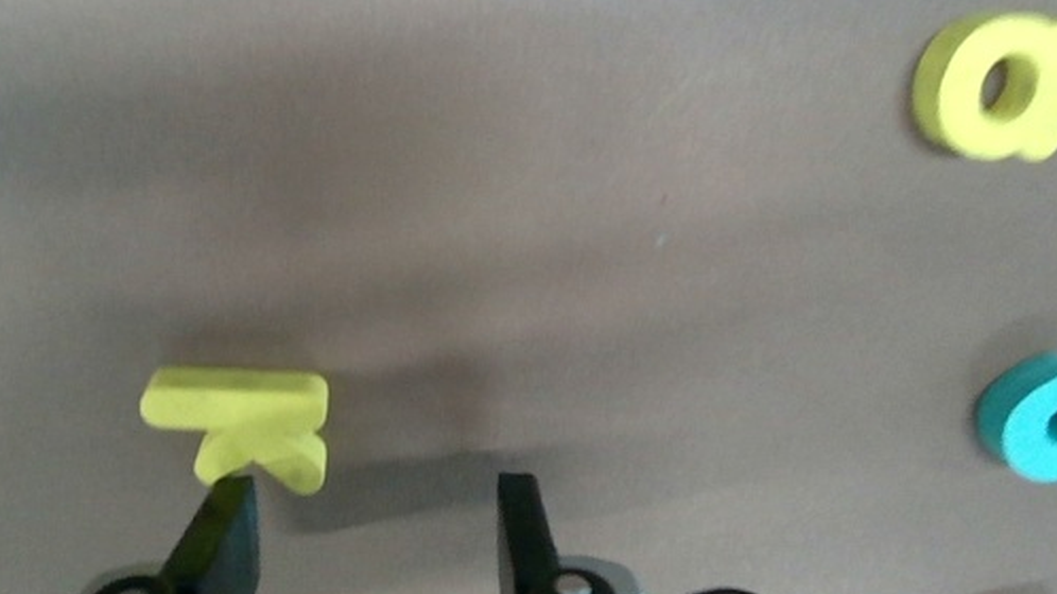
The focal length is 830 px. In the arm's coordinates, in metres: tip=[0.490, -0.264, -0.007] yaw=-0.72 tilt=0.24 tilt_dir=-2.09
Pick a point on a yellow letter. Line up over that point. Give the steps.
Yellow letter: pixel (1043, 54)
Where the gripper would land: (377, 509)
Offset right in the image ~ 0.116 m
Offset up in the image ~ 0.090 m
Image right, in the arm's axes = (cos(yaw), sin(yaw)) = (cos(-0.72), sin(-0.72)) = (0.752, -0.659)
Image up, in the arm's axes = (-sin(yaw), cos(yaw)) = (0.659, 0.752)
Move = offset right * image right + offset up * image up = 0.116 * (0.752, -0.659) + 0.090 * (0.659, 0.752) = (0.147, -0.009) m
Target = tip + move = (0.490, -0.264) + (0.147, -0.009) = (0.637, -0.273) m
Distance to move = sqrt(0.147**2 + (-0.009)**2) = 0.147 m
Lined up before the move (within 0.02 m)? 0.147 >= 0.02, so no
